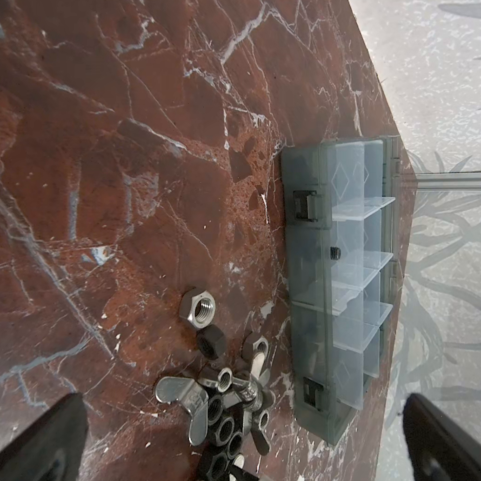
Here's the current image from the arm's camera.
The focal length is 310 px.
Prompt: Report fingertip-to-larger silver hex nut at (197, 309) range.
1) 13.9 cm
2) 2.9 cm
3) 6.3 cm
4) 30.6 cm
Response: 1

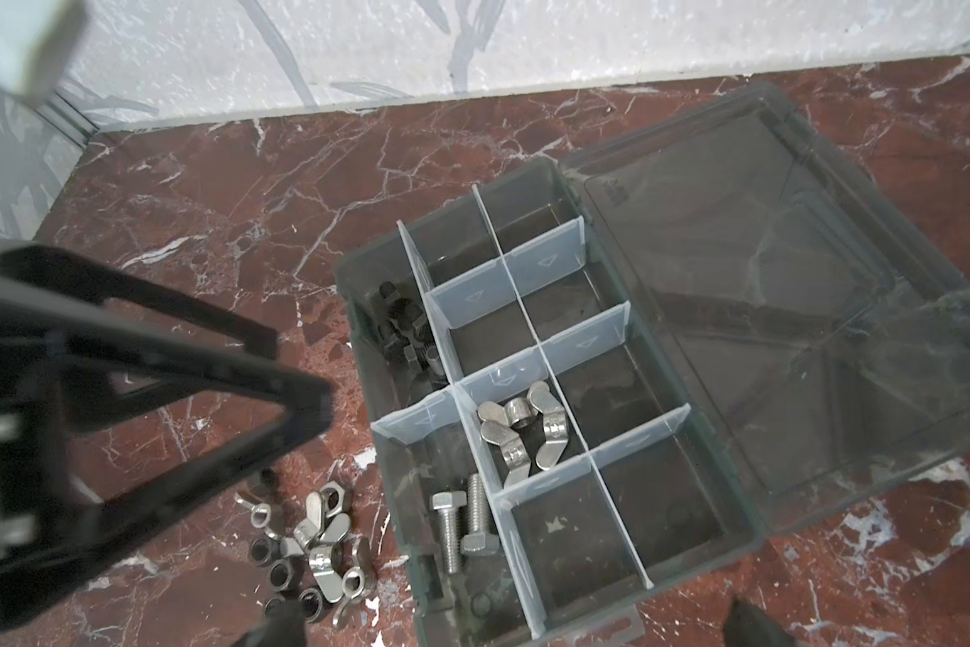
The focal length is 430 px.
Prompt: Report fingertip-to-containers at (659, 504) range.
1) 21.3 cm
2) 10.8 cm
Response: 1

